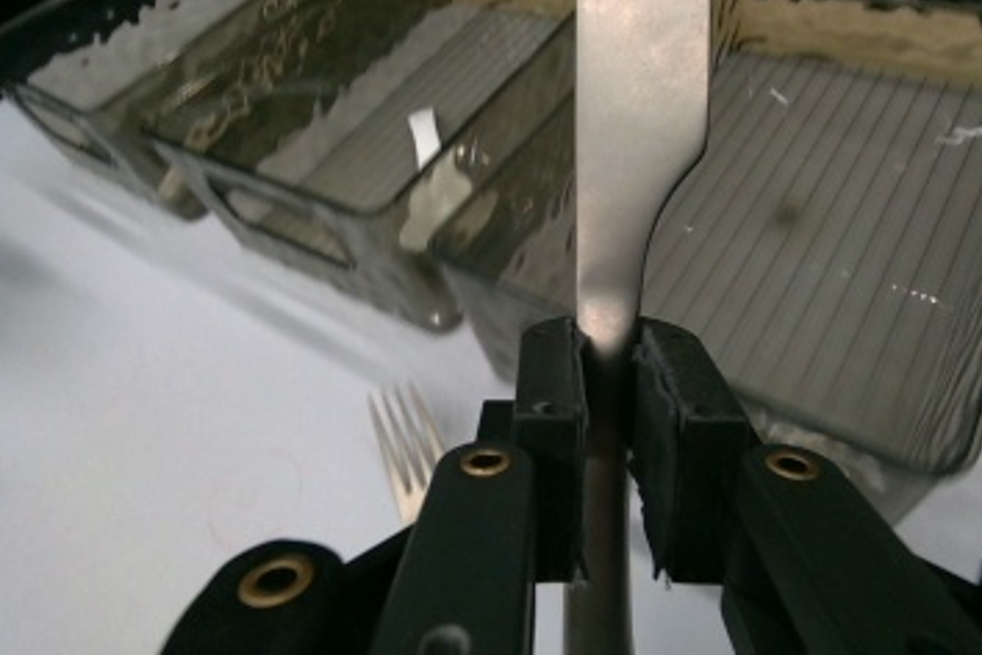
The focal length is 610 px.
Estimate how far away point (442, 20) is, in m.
0.418
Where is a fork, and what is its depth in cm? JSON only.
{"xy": [403, 426], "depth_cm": 24.3}
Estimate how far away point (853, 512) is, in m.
0.060
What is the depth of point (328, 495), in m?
0.233
